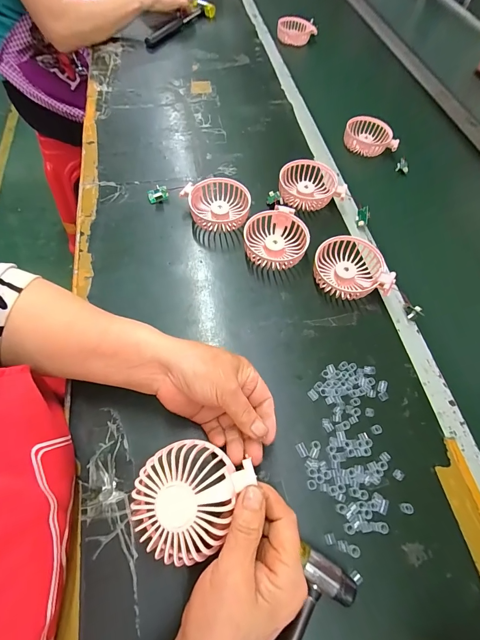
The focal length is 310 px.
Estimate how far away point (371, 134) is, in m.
0.604
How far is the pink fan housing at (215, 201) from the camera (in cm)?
47.0
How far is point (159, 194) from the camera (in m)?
0.475
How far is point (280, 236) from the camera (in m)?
0.426
